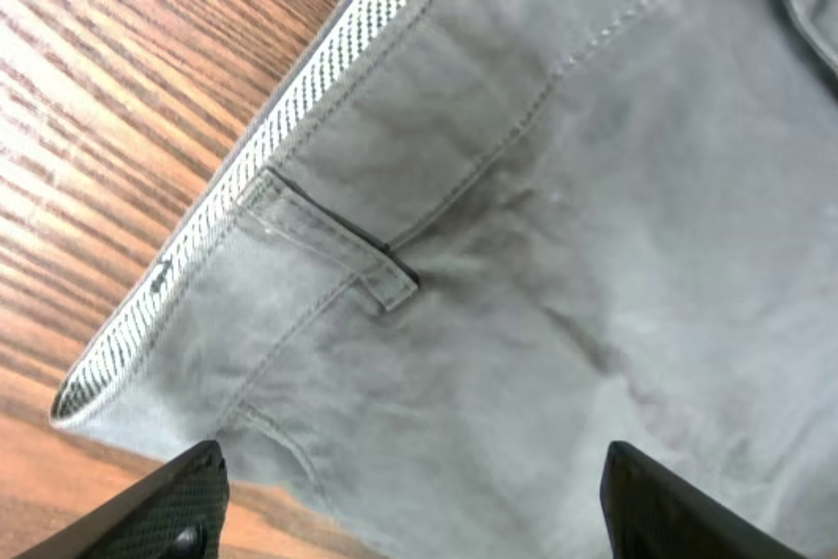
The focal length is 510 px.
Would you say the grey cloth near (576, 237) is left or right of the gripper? Right.
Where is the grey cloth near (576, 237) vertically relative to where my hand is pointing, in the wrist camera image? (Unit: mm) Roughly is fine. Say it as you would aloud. Up: sixteen millimetres.
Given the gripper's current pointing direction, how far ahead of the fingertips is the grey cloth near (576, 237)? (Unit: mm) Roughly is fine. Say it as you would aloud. Seventy-eight millimetres.
